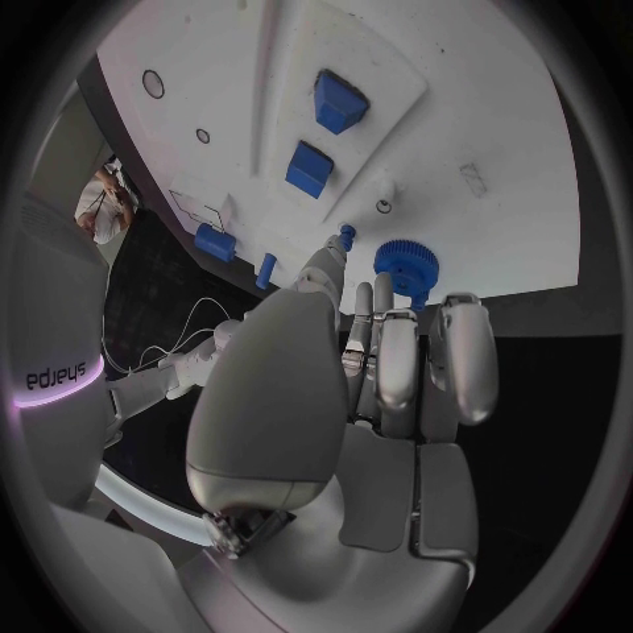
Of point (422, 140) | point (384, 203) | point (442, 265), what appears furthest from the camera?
point (442, 265)

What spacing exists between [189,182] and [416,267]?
226mm

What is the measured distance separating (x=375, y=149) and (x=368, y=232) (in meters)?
0.063

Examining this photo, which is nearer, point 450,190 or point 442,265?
point 450,190

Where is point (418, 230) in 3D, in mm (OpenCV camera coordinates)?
(70, -48, 107)

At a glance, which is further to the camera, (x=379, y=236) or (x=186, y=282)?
(x=186, y=282)

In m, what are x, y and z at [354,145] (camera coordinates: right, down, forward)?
(0.018, -0.069, 0.073)

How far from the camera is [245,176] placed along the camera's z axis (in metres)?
0.122

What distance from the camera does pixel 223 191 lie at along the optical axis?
15.2cm

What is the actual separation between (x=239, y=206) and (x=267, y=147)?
0.087 m

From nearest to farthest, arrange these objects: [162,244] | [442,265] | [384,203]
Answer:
1. [384,203]
2. [442,265]
3. [162,244]

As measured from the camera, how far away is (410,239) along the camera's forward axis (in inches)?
4.58

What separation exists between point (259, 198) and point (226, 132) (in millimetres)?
63

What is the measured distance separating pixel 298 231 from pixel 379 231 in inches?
2.96

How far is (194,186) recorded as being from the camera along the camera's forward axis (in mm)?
144

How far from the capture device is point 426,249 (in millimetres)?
113

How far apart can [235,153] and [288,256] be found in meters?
0.117

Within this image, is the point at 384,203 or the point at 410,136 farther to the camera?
the point at 384,203

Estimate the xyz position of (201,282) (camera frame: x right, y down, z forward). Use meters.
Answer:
(-0.902, -0.211, 1.207)

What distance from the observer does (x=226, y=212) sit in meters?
0.170

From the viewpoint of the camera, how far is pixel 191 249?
0.439 m

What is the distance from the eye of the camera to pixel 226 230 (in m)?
0.236

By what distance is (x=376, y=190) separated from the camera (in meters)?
0.098
